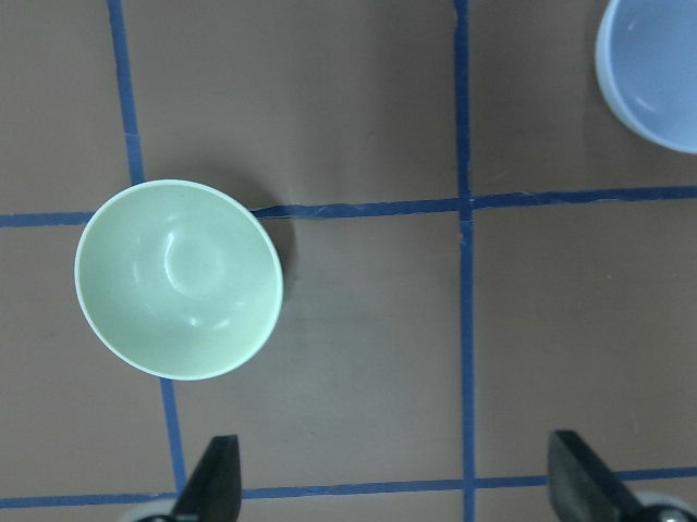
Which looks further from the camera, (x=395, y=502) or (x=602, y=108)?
(x=395, y=502)

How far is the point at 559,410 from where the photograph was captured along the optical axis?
1.370 ft

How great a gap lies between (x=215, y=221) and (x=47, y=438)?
240 millimetres

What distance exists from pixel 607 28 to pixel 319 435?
14.06 inches

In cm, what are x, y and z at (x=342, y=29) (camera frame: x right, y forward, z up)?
(-0.6, 35.5, 16.4)

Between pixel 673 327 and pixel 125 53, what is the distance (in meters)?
0.465

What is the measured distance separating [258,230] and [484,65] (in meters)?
0.198

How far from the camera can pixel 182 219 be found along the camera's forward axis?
0.368m

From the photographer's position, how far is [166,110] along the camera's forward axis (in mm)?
365

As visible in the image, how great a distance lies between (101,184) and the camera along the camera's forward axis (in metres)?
0.375

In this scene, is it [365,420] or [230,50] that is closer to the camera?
[230,50]

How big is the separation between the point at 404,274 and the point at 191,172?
0.585ft

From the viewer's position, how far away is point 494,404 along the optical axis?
1.364ft

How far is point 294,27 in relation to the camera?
0.354 m

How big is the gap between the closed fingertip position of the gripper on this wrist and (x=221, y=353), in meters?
0.226

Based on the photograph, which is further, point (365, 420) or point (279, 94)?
point (365, 420)

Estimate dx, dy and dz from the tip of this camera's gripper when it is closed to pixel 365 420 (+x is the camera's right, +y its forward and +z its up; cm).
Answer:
(-0.1, 25.8, -7.3)

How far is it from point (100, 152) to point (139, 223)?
0.216ft

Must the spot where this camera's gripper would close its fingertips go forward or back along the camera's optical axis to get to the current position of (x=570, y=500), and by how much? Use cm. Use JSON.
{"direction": "back", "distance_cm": 3.0}

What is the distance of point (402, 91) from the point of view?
364 millimetres

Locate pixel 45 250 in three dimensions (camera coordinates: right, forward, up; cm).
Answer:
(-23.4, 38.5, 1.0)

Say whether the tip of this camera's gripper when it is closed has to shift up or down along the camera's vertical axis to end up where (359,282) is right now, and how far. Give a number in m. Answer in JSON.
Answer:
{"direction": "up", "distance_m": 0.043}

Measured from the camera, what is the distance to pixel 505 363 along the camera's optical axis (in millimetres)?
409

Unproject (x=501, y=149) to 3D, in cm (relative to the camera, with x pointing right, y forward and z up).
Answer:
(11.1, 37.3, 8.4)

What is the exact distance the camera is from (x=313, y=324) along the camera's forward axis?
0.400 m
